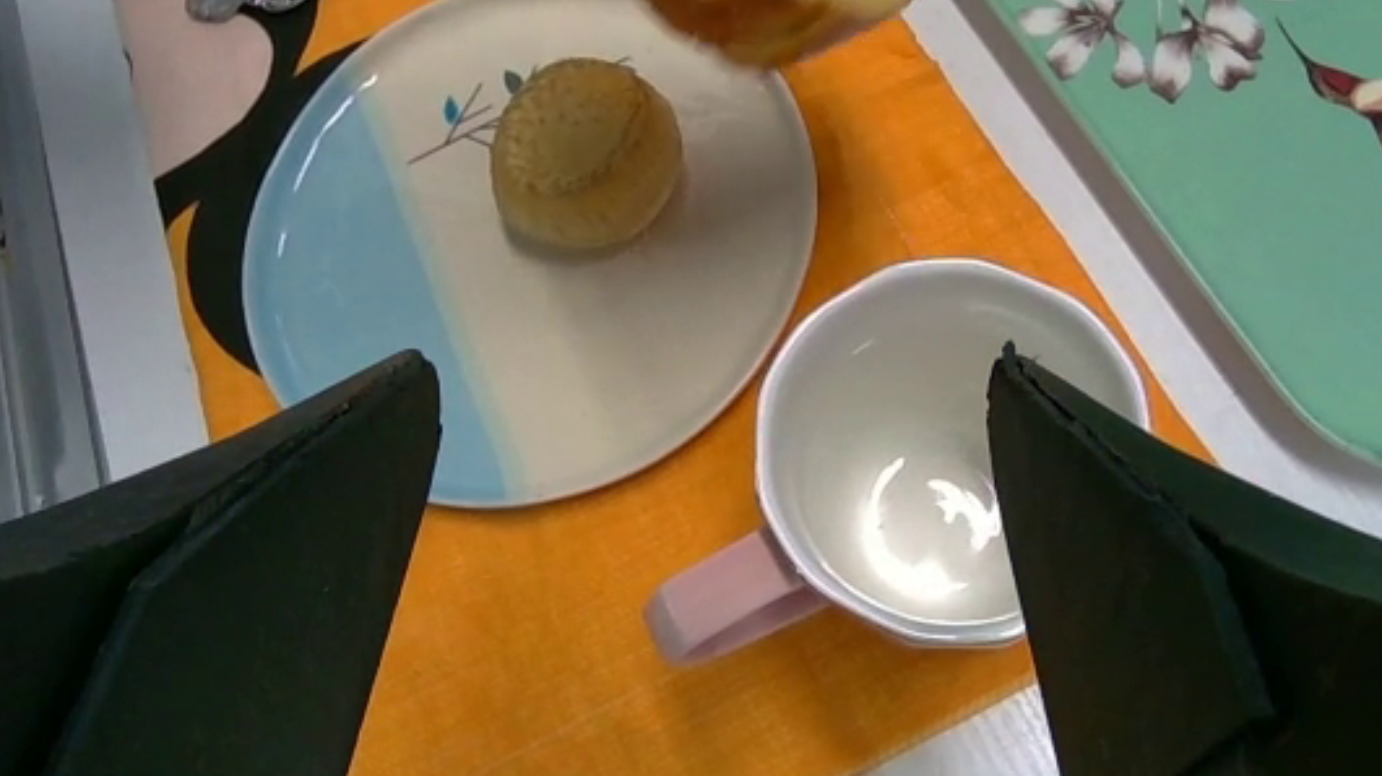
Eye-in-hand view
**Question:** Compared with the pink cup, does the round muffin have more room between it and the photo's bottom edge?
1. no 2. yes
**Answer:** 2.

**Question:** If the pink cup stays put and the round muffin is nudged so they touch, which way is the round muffin nudged, right or left, as the camera sees it?
1. left 2. right
**Answer:** 2.

**Question:** Would a small pan to the right move the pink cup closer to the edge of the picture?
1. no 2. yes
**Answer:** 1.

**Question:** After a horizontal flip of this frame, like a selfie preview, where would the green tray near <1279, 66> appear: right or left?
1. right 2. left
**Answer:** 2.

